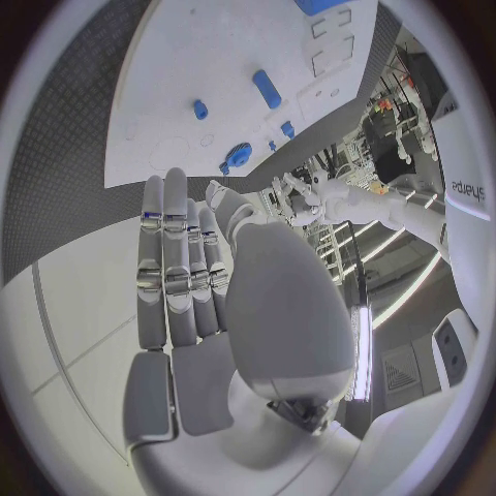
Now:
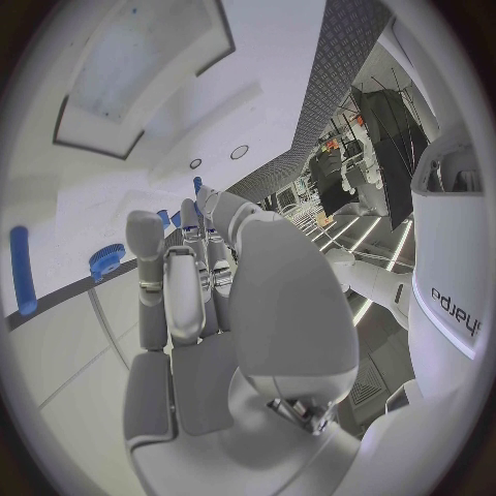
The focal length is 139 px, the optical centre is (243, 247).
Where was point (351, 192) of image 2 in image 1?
[408, 161]
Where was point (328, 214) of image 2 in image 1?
[383, 184]
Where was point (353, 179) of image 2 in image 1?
[409, 146]
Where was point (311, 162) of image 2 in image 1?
[364, 124]
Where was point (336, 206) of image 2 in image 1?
[391, 175]
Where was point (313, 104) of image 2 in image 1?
[373, 60]
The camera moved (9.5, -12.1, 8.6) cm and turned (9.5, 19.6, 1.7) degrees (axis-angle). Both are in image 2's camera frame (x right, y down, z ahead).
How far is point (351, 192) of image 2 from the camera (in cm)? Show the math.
Match in image 1: (408, 161)
Lens distortion: too large to triangulate
Depth by eye ≈ 188.6 cm
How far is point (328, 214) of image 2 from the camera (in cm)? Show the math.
Match in image 1: (383, 184)
Lens distortion: too large to triangulate
Depth by eye ≈ 221.3 cm
